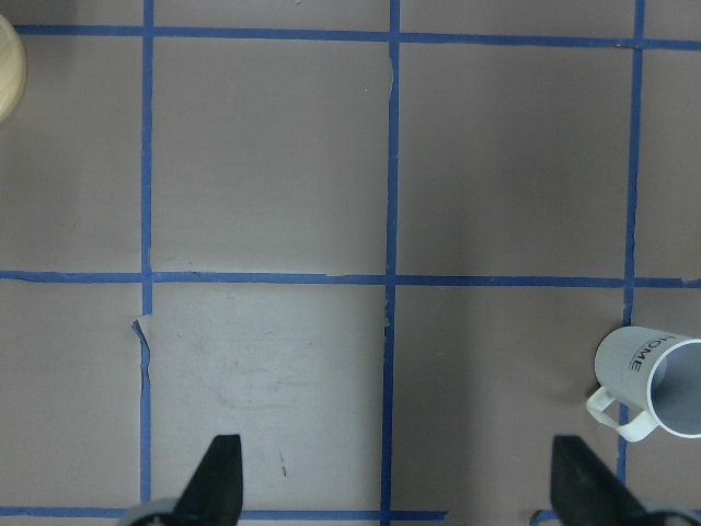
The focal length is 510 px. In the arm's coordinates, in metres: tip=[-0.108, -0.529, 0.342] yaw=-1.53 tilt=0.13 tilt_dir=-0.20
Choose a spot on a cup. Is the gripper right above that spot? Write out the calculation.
Cup: pixel (648, 367)
Spot straight below the gripper: (358, 327)
Offset right in the image ≈ 0.238 m
Offset up in the image ≈ -0.029 m
Image right, in the arm's axes = (cos(yaw), sin(yaw)) = (cos(-1.53), sin(-1.53)) = (0.041, -0.999)
Image up, in the arm's axes = (-sin(yaw), cos(yaw)) = (0.999, 0.041)
Move = offset right * image right + offset up * image up = 0.238 * (0.041, -0.999) + (-0.029) * (0.999, 0.041) = (-0.019, -0.239) m
New position = tip + move = (-0.108, -0.529) + (-0.019, -0.239) = (-0.127, -0.768) m
Length of the move = sqrt((-0.019)^2 + (-0.239)^2) = 0.240 m
Lined up (within 0.02 m)? 0.240 >= 0.02, so no
